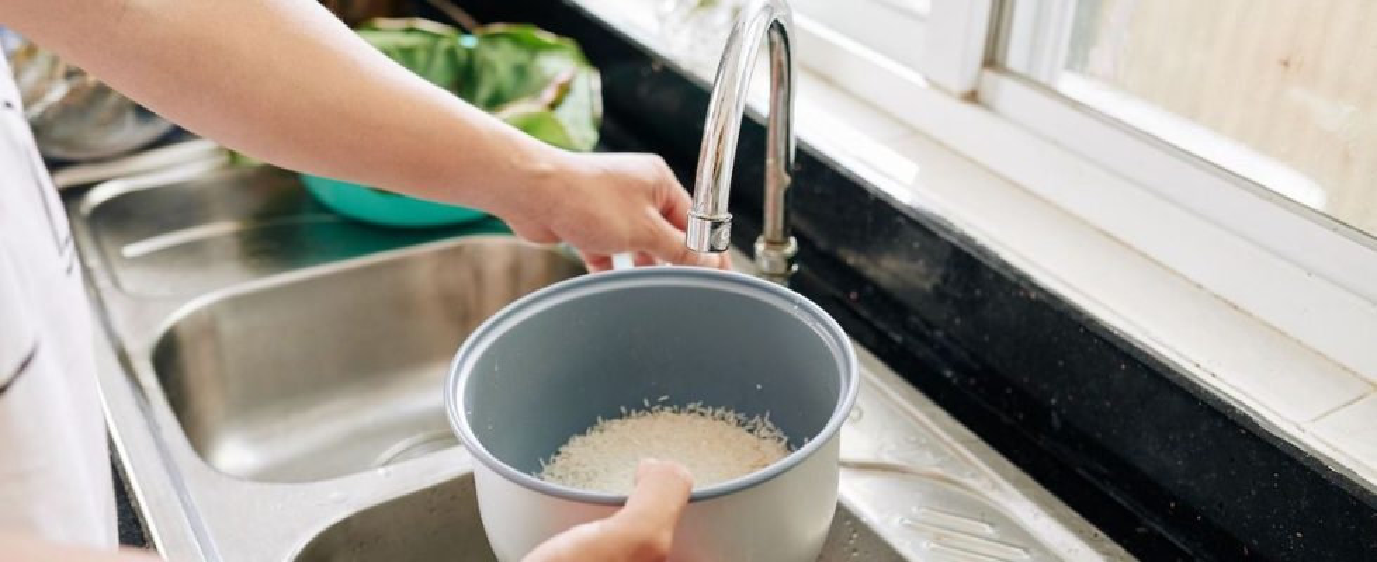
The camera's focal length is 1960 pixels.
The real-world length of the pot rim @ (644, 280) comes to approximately 0.8 feet.
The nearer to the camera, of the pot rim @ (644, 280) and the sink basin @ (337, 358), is the pot rim.
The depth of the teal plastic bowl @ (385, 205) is 5.1 feet.
